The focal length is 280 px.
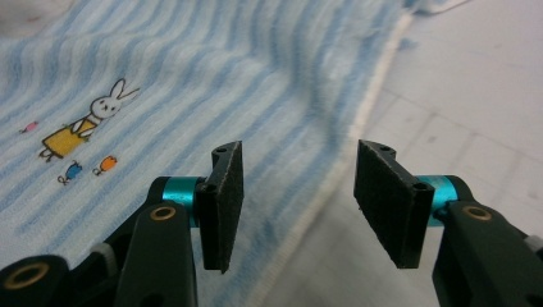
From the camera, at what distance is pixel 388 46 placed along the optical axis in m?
0.17

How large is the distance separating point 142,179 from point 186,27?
125 millimetres

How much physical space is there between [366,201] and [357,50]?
117mm

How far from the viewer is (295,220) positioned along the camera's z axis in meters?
0.11

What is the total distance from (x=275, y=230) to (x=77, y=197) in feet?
0.31

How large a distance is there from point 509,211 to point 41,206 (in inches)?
7.91

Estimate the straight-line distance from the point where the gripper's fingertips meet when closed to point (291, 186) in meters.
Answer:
0.01

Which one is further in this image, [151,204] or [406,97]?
[406,97]

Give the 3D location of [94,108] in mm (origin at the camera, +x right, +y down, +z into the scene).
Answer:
(-104, -26, 162)

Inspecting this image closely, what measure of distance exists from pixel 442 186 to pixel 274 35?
0.497 ft

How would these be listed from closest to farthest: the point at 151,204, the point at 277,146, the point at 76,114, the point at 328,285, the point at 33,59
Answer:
the point at 151,204, the point at 328,285, the point at 277,146, the point at 76,114, the point at 33,59

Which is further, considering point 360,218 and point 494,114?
point 494,114

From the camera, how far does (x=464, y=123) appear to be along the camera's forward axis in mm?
134

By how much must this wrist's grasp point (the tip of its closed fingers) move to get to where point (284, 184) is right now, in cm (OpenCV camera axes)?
(-0.3, 0.7, 1.1)

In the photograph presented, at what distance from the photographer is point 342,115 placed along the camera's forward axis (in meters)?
0.14

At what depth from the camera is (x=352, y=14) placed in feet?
0.64

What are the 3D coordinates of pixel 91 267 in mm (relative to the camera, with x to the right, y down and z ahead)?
(-37, 24, 57)

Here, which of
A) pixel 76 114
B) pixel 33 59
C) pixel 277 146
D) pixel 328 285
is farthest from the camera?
pixel 33 59

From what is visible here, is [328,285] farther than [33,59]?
No

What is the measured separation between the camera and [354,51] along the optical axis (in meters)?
0.17

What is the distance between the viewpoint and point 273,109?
0.15 meters

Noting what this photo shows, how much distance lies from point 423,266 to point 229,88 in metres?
0.13

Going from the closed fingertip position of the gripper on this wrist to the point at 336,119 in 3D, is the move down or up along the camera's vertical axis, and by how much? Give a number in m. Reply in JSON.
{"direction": "up", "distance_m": 0.024}

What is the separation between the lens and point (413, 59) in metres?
0.16

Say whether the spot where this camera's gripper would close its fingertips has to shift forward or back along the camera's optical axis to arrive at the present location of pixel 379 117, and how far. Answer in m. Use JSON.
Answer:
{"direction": "forward", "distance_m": 0.028}

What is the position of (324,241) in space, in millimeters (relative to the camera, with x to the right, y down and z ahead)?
(21, 34, 108)

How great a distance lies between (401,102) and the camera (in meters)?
0.14
